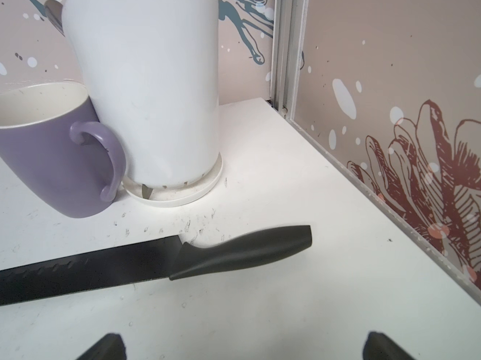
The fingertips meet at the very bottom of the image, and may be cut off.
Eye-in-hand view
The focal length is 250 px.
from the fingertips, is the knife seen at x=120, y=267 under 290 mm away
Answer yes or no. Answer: Yes.
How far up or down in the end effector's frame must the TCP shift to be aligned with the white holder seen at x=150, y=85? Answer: Up: 83 mm.
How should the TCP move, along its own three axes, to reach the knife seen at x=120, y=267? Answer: Left: 108 mm, down: 52 mm, forward: 109 mm.
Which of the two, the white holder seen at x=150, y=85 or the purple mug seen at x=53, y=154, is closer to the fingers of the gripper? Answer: white holder
